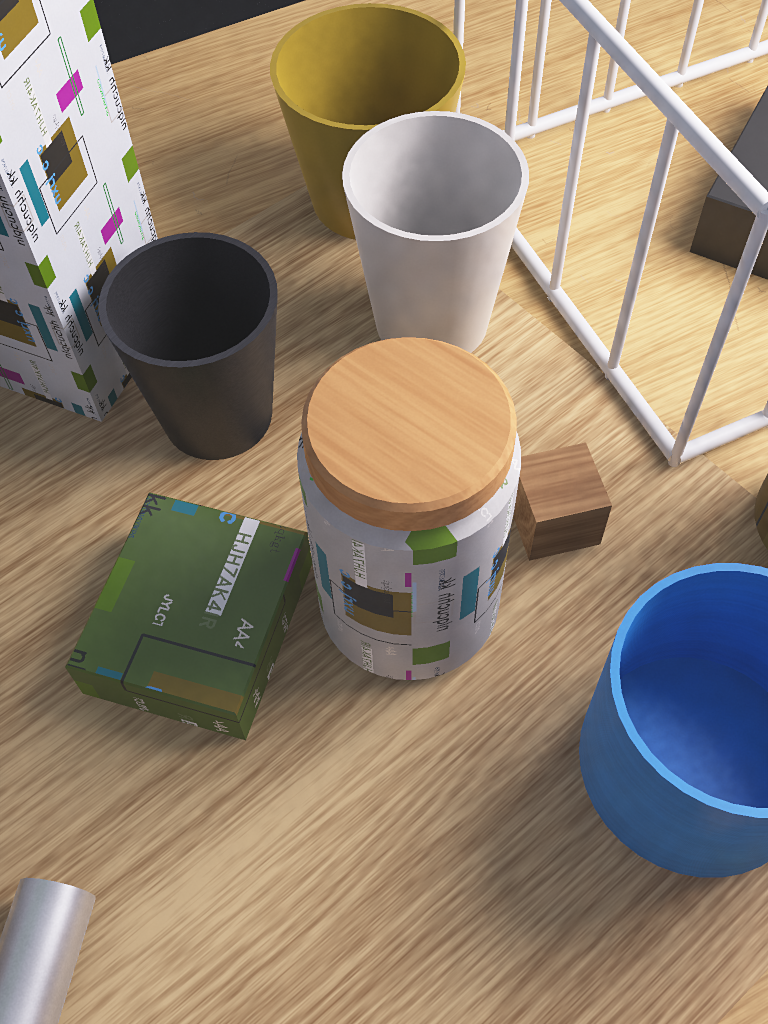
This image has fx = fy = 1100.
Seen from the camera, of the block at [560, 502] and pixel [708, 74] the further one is pixel [708, 74].
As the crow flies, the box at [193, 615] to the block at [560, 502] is 15 cm.
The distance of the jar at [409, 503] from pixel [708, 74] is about 42 cm.
